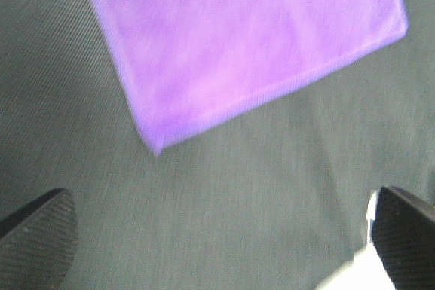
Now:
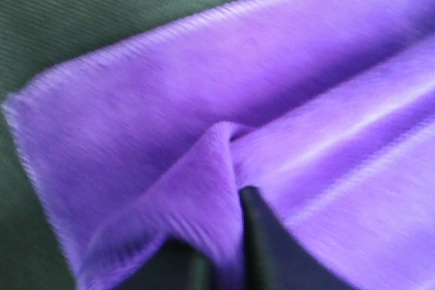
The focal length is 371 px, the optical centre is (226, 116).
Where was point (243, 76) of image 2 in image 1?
out of view
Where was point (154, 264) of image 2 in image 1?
on the gripper
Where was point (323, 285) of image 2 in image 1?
on the gripper
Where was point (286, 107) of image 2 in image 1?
out of view
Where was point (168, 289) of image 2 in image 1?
on the gripper
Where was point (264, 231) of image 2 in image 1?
on the gripper
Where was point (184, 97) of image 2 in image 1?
out of view
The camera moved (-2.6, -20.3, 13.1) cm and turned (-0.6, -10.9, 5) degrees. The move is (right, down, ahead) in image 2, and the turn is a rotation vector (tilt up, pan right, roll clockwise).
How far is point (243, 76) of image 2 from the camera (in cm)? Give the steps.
Match in image 1: out of view, so can't triangulate
Depth by eye ≈ 12.8 cm
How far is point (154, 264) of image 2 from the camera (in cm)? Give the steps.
Match in image 1: it moves with the camera, so can't triangulate
Depth by eye ≈ 7.5 cm
